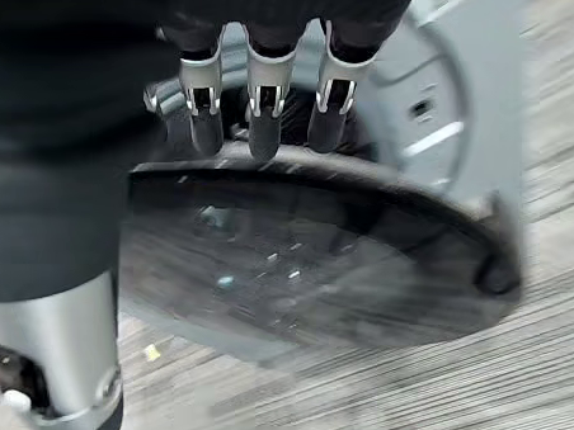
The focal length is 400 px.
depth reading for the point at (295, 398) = 78.3 centimetres.
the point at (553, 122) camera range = 85.1 centimetres.
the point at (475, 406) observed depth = 64.2 centimetres.
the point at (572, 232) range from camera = 72.1 centimetres.
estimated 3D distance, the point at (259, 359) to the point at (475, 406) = 39.5 centimetres.
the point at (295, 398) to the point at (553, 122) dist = 72.4 centimetres.
